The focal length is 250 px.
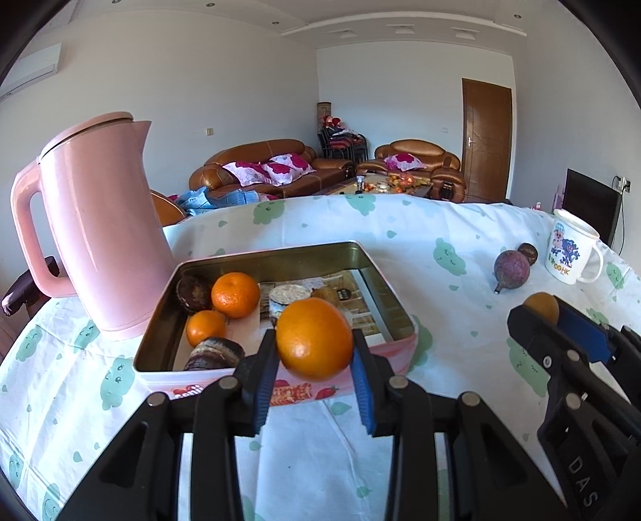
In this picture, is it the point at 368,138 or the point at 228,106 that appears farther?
the point at 368,138

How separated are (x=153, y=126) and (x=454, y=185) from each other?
11.633ft

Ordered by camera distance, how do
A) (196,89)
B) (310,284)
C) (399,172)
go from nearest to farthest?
(310,284) → (196,89) → (399,172)

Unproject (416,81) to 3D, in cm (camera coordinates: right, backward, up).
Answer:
(170.5, -287.6, 319.3)

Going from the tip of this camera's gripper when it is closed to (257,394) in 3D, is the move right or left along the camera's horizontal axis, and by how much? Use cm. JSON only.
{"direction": "left", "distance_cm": 1.8}

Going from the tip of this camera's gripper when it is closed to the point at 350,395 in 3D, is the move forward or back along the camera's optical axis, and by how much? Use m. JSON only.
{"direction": "forward", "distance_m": 0.029}

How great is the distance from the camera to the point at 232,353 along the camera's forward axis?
0.16 m

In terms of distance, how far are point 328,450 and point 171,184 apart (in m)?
2.68

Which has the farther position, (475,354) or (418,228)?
(418,228)

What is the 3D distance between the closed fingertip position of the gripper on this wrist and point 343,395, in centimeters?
6.2

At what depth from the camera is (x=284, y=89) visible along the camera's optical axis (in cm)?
301.7

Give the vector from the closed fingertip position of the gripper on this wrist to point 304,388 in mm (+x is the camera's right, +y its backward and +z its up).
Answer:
(-5, -15, -39)

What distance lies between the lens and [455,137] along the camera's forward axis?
3085mm

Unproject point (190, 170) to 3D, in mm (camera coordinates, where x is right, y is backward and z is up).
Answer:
(-1334, -2246, 1119)

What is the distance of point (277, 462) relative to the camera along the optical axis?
117mm

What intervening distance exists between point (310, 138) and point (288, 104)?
0.81 meters

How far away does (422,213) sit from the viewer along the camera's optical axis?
32.7 centimetres

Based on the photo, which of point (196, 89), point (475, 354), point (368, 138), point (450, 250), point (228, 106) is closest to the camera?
point (475, 354)

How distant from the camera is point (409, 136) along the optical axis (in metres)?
3.46

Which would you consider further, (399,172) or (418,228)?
(399,172)

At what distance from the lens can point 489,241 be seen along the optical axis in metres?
0.31

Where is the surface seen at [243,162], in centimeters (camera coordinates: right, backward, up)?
(-70.8, -224.4, 113.3)

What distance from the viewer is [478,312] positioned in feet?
0.71

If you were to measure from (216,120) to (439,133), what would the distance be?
3376 millimetres

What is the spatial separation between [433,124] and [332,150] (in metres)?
1.81

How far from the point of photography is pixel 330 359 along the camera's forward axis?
0.312 feet

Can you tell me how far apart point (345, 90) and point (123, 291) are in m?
4.78
